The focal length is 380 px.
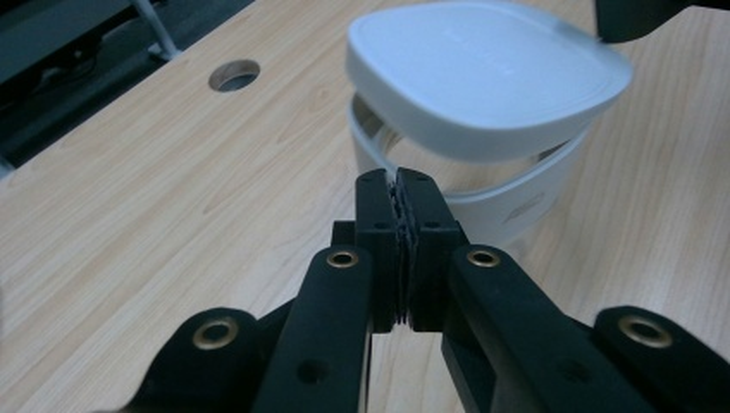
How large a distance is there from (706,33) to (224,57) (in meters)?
0.426

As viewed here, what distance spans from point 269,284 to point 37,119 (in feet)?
6.318

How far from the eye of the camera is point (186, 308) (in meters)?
0.219

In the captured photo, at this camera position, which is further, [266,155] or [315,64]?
[315,64]

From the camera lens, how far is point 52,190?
0.293 metres

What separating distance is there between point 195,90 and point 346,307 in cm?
34.9

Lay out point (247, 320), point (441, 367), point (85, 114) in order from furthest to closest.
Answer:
1. point (85, 114)
2. point (441, 367)
3. point (247, 320)

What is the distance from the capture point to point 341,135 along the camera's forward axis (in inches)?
11.35

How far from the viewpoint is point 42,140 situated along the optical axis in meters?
1.475

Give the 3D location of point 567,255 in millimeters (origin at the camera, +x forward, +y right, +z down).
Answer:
(208, 113, 27)

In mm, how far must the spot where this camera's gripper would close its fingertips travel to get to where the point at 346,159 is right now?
168

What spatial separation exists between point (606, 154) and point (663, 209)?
48 mm

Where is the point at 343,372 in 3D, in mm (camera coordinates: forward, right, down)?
(51, -3, 23)

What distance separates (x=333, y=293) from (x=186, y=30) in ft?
6.798

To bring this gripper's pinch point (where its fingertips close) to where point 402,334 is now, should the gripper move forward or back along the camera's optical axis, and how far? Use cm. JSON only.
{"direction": "forward", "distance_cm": 8.3}

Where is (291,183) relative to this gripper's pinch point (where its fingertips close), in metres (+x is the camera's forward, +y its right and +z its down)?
(0.155, -0.062, -0.019)

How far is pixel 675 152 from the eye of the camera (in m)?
0.238

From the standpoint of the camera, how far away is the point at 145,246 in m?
0.249

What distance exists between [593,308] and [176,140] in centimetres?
31.8

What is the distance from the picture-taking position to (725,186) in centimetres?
22.0

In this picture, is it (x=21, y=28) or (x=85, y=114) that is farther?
(x=85, y=114)

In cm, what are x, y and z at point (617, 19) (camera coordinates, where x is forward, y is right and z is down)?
(12.0, 8.2, -6.1)

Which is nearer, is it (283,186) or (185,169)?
(283,186)

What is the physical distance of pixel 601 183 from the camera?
23.2 centimetres

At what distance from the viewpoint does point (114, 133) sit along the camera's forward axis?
326mm

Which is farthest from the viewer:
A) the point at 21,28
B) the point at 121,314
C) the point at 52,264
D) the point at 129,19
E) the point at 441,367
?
the point at 129,19

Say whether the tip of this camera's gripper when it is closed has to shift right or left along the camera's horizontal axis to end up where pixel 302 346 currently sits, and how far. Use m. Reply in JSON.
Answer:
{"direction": "left", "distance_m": 0.019}
